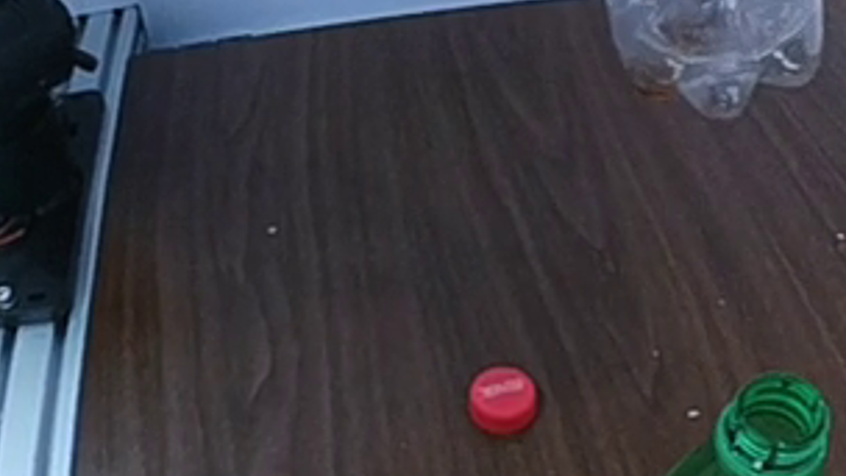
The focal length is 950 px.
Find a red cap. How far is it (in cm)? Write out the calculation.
Pixel: (507, 399)
Edges: (468, 402), (538, 402)
Size in the image = 538 − 468 = 70 px
Real size ≈ 3.1 cm
Distance = focal length × real size ÷ size in the image = 950 × 3.1 ÷ 70 = 42.1 cm
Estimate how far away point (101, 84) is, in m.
0.631
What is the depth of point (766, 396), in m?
0.247
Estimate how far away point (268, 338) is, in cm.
46.4
